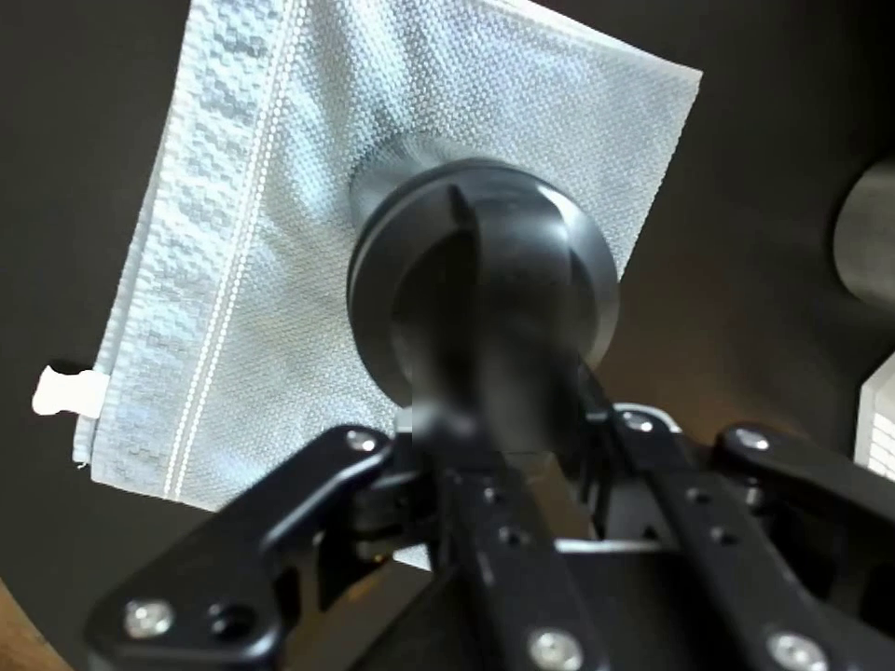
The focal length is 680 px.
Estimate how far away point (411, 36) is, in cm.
43.1
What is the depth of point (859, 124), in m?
0.488
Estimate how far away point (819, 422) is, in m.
0.561
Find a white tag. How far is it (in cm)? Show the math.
Location: (69, 392)
Edge pixels: (35, 390), (104, 395)
Apparent span = √((104 − 35)² + (395 − 390)²) = 69 px
True span ≈ 4.6 cm
Distance from the camera = focal length × true span / apparent span = 680 × 4.6 / 69 = 45.3 cm
